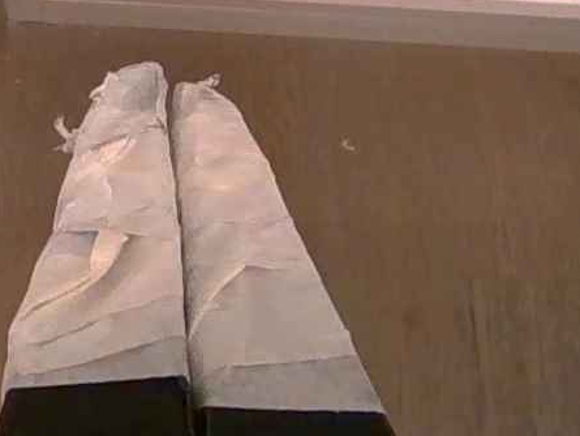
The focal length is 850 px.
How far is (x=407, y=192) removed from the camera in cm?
79.9

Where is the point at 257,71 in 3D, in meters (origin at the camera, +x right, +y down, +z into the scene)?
(-0.033, -0.139, 0.810)

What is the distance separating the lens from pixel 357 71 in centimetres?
83.1

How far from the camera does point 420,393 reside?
743 mm

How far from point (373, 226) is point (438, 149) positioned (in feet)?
0.329

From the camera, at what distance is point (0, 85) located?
2.462ft

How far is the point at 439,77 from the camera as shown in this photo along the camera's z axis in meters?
0.845

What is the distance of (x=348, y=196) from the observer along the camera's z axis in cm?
78.6

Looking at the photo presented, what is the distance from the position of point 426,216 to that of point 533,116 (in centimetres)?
14.9

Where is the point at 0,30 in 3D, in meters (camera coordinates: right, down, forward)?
(-0.269, -0.174, 0.748)

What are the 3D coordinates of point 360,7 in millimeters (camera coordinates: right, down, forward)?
(61, -194, 800)

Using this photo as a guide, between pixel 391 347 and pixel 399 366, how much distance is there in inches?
0.62

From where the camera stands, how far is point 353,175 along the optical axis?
0.794 m

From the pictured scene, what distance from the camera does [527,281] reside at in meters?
0.795

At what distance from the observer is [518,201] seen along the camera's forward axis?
0.817 m
